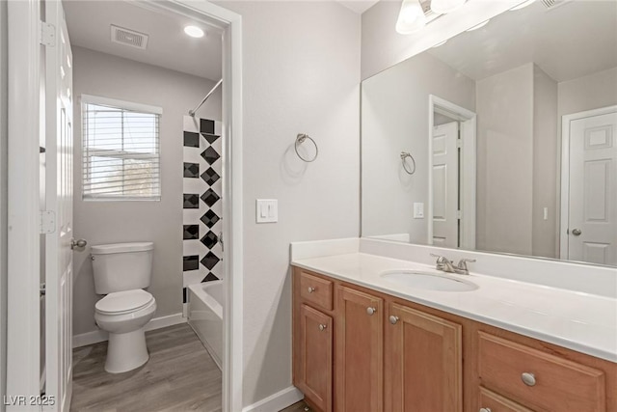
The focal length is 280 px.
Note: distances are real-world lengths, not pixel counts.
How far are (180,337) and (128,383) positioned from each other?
672 mm

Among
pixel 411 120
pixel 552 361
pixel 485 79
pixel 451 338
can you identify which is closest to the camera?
pixel 552 361

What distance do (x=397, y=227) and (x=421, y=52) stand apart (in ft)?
3.48

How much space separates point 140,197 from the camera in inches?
104

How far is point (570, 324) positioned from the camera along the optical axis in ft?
2.54

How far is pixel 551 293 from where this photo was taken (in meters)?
1.06

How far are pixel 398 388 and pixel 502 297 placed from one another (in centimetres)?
52

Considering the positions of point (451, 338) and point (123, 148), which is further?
point (123, 148)

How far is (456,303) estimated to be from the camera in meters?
0.94

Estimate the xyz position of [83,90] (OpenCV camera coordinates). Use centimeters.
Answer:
(-190, -98, 237)

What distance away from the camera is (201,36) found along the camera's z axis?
2.21 m

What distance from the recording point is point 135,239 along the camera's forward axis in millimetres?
2582

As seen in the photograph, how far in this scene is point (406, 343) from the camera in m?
1.06

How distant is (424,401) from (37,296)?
1.44m

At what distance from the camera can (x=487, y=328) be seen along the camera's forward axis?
0.84 m

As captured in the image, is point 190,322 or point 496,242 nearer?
point 496,242

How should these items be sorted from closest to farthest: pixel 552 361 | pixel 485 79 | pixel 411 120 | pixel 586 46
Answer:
pixel 552 361 < pixel 586 46 < pixel 485 79 < pixel 411 120

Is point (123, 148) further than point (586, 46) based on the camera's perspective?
Yes

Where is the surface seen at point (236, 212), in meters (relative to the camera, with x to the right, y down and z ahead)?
(-0.38, 0.04, 1.48)

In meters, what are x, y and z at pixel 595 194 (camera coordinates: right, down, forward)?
(1.09, -0.04, 1.06)

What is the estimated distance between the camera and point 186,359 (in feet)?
7.04

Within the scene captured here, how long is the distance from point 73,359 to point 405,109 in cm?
303

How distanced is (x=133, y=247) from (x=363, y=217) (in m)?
2.00
